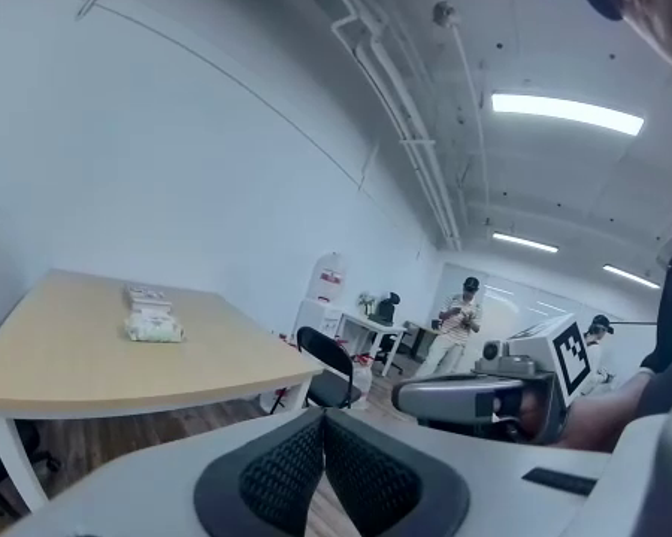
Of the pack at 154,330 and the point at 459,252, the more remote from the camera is the point at 459,252.
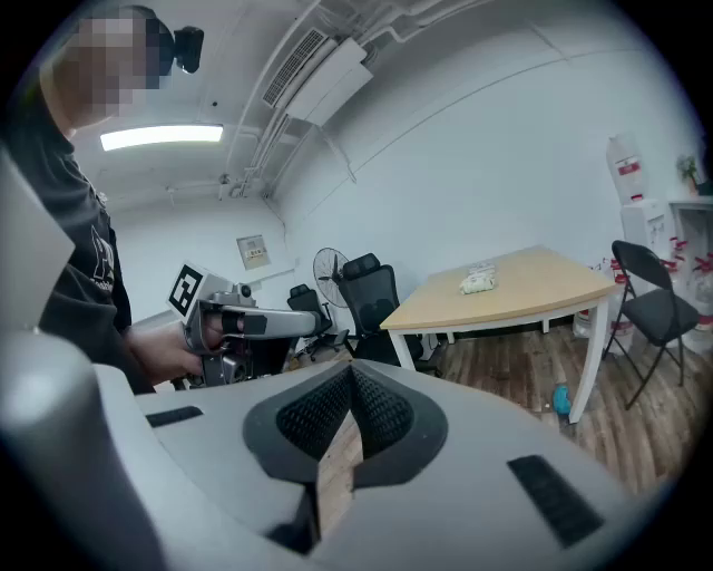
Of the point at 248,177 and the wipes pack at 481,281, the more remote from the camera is the point at 248,177.
